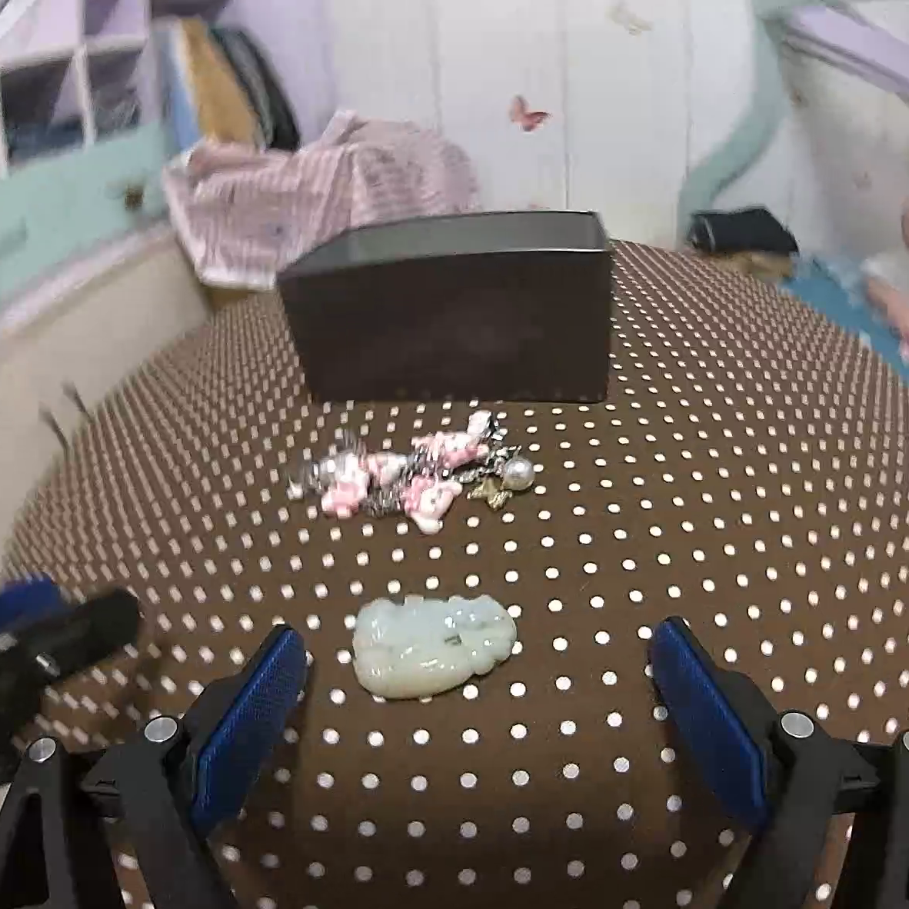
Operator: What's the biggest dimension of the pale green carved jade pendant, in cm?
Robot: 4.2
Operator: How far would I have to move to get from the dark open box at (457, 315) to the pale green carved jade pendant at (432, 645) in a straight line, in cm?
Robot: 12.9
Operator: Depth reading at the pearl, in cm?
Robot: 16.6
